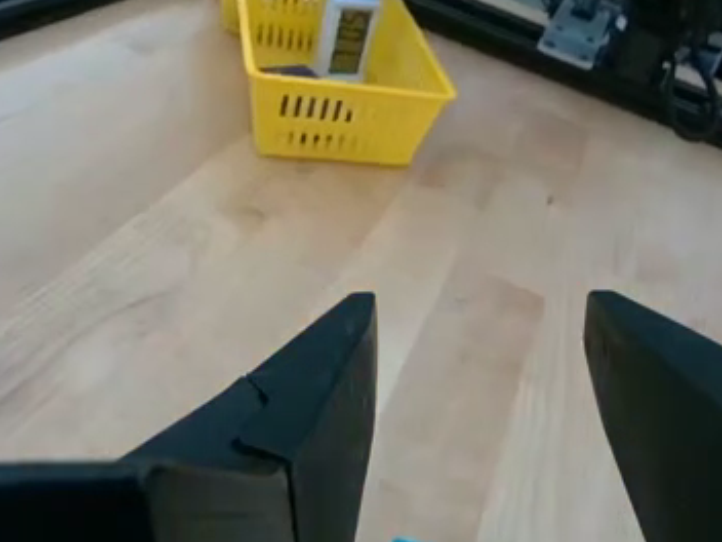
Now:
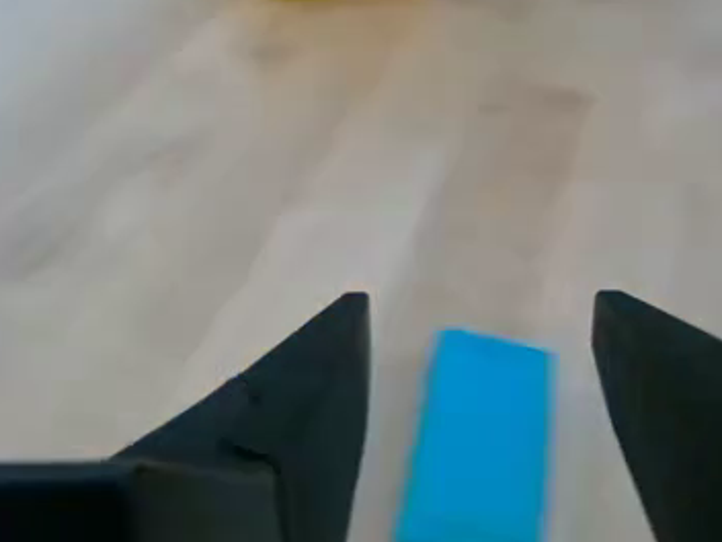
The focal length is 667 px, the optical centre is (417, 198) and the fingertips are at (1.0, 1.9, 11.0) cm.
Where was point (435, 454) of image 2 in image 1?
out of view
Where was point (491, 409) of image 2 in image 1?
out of view
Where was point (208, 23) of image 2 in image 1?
[195, 172]
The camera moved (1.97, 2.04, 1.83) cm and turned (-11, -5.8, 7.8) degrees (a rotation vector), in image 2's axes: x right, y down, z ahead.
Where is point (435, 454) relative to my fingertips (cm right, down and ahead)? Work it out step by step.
Same point in image 1: out of view, so can't triangulate
Depth by eye ≈ 17.0 cm
Right of the camera = (x - centre x) · depth / focal length = (435 - 417) · 17.0 / 667 = 0.5 cm
Down from the camera = (y - centre y) · depth / focal length = (454 - 198) · 17.0 / 667 = 6.5 cm
From the fingertips = (right, down, depth) - fingertips = (0.5, 6.5, 17.0) - (1.0, 1.9, 11.0) = (-0.5, 4.6, 6.0) cm
If I closed now, would that point be between the fingertips? no
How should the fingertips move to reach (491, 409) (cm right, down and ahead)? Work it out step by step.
Same point in image 1: out of view, so can't triangulate
Depth by eye ≈ 18.0 cm
Right of the camera = (x - centre x) · depth / focal length = (491 - 417) · 18.0 / 667 = 2.0 cm
Down from the camera = (y - centre y) · depth / focal length = (409 - 198) · 18.0 / 667 = 5.7 cm
From the fingertips = (right, down, depth) - fingertips = (2.0, 5.7, 18.0) - (1.0, 1.9, 11.0) = (1.0, 3.8, 7.0) cm
If I closed now, would that point be between the fingertips? no
